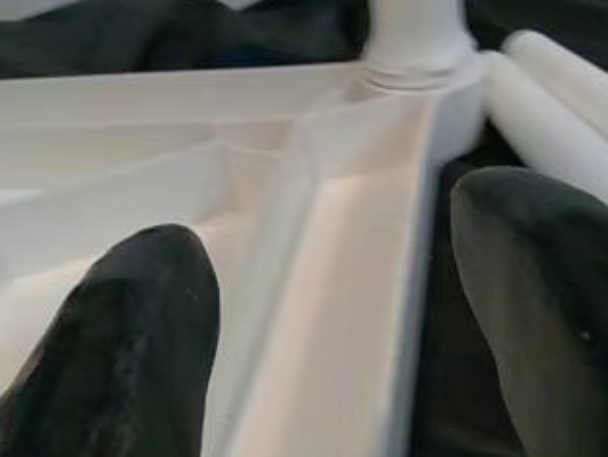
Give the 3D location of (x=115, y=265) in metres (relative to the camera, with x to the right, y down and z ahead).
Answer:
(-0.020, 0.004, 0.083)

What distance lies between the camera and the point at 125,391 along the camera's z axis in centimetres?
6.5

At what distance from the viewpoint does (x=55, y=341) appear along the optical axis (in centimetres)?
7.1

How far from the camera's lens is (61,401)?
6.3cm

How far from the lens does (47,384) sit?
0.065 meters

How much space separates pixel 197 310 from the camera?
8.4 centimetres

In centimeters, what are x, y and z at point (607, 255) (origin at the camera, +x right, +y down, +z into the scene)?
(2.7, 0.2, 7.3)

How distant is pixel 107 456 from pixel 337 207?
0.276 m

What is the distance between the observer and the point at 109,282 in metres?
0.078

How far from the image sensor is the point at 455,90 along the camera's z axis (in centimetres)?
36.1

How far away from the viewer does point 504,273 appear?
0.278ft

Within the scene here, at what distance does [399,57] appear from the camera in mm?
356

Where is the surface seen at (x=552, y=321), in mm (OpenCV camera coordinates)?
(22, 8, 73)
